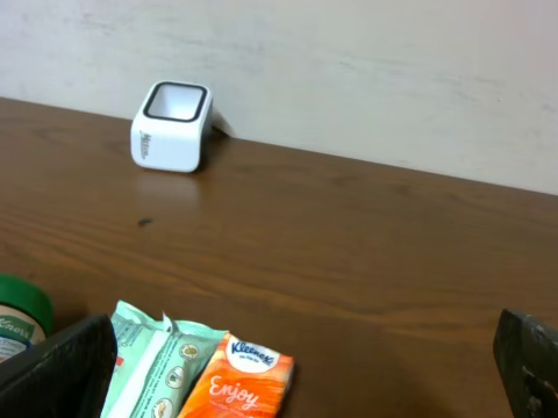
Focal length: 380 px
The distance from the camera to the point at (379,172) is 58 cm.
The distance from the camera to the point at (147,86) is 62 cm.
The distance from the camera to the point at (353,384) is 27 cm.
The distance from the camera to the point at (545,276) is 40 cm.
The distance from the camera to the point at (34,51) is 62 cm.
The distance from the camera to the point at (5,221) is 39 cm.
